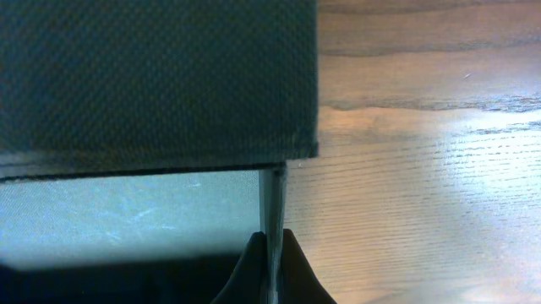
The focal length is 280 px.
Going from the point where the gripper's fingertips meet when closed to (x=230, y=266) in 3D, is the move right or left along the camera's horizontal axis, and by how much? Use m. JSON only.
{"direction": "left", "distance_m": 0.026}

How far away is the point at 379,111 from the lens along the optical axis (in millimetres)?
134

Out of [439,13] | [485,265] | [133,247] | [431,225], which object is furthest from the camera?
[485,265]

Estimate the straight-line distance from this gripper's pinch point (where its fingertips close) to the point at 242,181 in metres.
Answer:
0.06

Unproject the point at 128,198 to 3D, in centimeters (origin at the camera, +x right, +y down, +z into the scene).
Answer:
(-7.7, 2.7, 15.0)

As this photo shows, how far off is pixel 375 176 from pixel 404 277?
0.450 ft

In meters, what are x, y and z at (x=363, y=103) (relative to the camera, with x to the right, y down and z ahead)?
(0.045, -0.023, 0.130)

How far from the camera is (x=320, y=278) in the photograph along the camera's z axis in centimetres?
22.5

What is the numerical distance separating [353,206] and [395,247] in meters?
0.07

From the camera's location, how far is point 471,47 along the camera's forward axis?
11.9cm

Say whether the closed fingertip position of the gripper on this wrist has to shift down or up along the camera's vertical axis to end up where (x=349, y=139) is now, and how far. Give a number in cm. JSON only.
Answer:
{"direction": "up", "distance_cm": 4.1}

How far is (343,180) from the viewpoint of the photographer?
160 millimetres

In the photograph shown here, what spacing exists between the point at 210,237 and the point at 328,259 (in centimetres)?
9.5

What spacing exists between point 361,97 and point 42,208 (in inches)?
6.99

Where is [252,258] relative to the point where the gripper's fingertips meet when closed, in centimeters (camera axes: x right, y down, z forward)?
(-0.4, -0.5, -2.1)

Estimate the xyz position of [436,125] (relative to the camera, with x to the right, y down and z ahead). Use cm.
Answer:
(8.9, -1.3, 14.3)

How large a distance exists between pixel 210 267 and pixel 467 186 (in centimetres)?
17.9

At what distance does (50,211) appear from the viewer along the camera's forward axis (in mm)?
150

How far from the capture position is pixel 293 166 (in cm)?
15.0

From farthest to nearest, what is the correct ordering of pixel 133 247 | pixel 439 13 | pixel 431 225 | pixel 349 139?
pixel 431 225, pixel 133 247, pixel 349 139, pixel 439 13

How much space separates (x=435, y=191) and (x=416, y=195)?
0.01m

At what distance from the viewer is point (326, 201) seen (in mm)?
169

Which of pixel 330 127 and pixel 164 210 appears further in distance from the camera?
pixel 164 210

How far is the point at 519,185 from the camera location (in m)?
0.18

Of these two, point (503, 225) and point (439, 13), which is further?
point (503, 225)

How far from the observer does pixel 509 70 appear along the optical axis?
0.13 m

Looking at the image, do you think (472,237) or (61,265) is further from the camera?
(472,237)
